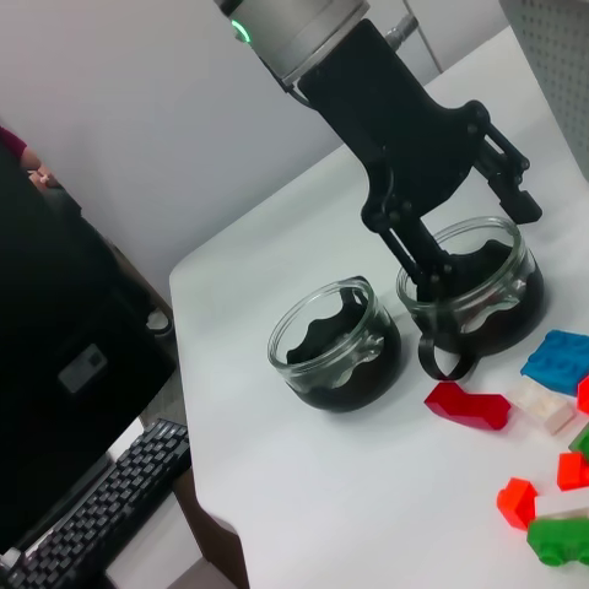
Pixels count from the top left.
The keyboard near (106, 518) is where the dark red block near (482, 411) has to end up. Which way does it move, left or right?
Answer: left
Measured from the camera, is the dark red block near (482, 411) closer or farther than the keyboard near (106, 518)?
Answer: closer
Is the dark red block near (482, 411) narrow enough to fit in a gripper that opens to 4 centimetres?
Answer: yes
Relative to where the dark red block near (482, 411) is in the frame, is the keyboard near (106, 518) up or down?
Answer: down
